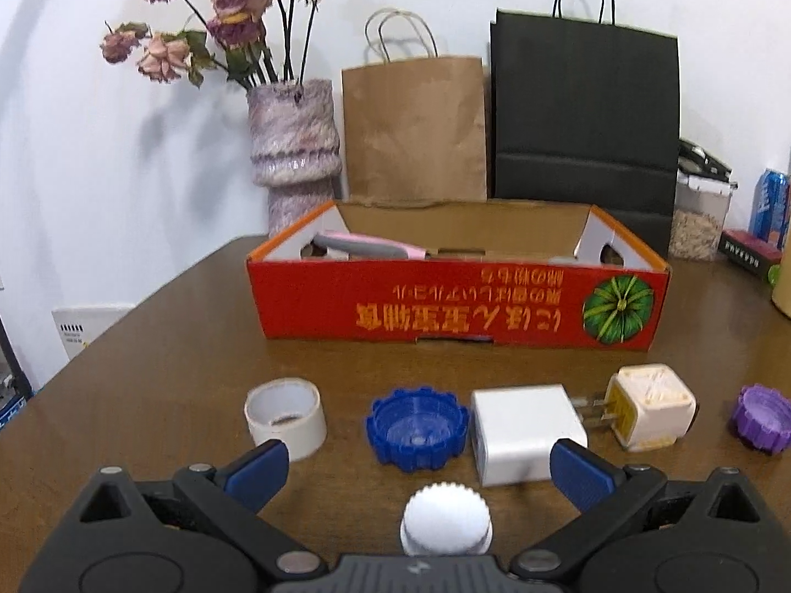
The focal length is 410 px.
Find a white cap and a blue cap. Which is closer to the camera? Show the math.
White cap: pixel (445, 516), depth ≈ 15.8 cm
Blue cap: pixel (415, 429), depth ≈ 22.3 cm
Depths: 15.8 < 22.3
Closer to the camera: white cap
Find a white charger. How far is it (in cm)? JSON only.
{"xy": [518, 424], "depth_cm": 19.2}
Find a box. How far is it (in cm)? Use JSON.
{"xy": [512, 273], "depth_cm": 27.6}
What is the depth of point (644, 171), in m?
0.445
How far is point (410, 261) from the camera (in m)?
0.279
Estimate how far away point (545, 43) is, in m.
0.393
